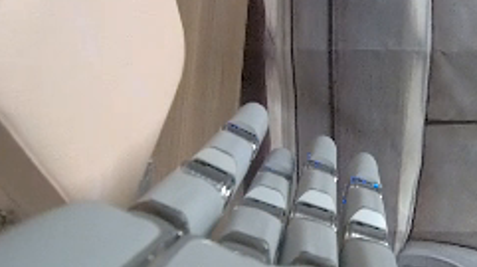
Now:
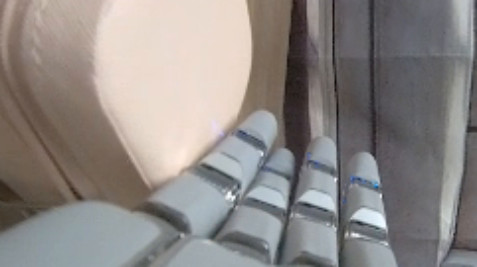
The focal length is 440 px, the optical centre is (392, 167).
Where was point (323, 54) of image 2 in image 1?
[281, 45]
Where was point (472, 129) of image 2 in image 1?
[429, 122]
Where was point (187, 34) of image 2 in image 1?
[96, 32]
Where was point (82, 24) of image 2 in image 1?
out of view
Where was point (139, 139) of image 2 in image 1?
[38, 139]
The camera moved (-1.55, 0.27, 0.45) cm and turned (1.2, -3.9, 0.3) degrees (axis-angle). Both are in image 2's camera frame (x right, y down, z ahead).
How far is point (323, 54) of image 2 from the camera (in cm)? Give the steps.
Same point in image 1: (281, 45)
Lens distortion: small, but non-square pixels can throw off triangulation
Depth ≈ 54.3 cm
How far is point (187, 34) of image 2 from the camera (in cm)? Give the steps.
Same point in image 1: (96, 32)
Lens distortion: small, but non-square pixels can throw off triangulation
Depth ≈ 11.7 cm
